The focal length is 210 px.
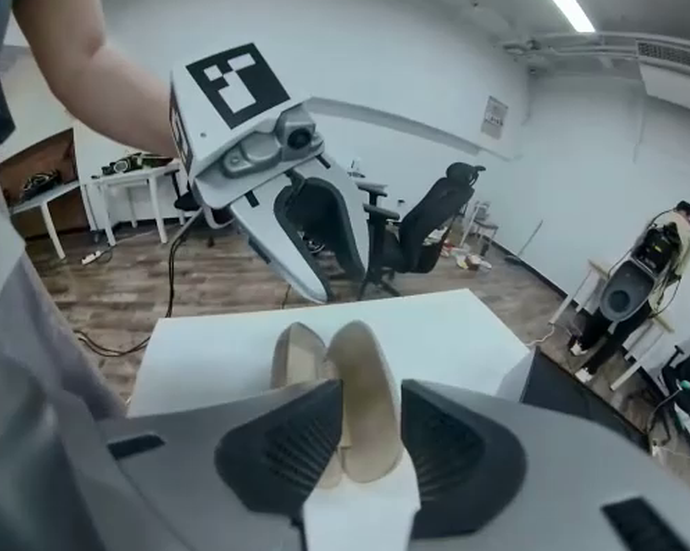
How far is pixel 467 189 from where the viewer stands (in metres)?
1.001

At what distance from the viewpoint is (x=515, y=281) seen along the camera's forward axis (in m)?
2.096

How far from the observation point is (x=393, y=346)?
0.963ft

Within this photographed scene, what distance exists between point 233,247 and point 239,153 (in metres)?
2.019

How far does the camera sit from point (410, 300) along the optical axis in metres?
0.384

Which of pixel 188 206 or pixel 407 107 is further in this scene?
pixel 407 107

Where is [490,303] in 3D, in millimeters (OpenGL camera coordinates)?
(1352, -263, -1689)

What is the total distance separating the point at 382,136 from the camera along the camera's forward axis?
2131 mm

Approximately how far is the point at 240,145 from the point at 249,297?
142.5 centimetres

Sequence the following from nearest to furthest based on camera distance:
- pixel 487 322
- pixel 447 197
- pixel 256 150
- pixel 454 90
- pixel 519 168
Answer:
pixel 256 150 → pixel 487 322 → pixel 447 197 → pixel 454 90 → pixel 519 168

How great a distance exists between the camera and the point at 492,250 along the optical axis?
2.807 metres

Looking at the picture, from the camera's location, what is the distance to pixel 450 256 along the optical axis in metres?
2.423

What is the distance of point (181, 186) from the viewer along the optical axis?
1.739 meters

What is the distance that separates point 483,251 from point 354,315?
3.057 meters

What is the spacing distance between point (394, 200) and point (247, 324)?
2704mm

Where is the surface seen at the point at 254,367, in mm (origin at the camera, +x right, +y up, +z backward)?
(-114, -114, -243)

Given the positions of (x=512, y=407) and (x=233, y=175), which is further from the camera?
(x=233, y=175)

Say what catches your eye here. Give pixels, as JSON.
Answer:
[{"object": "beige shoe", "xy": [356, 380]}]
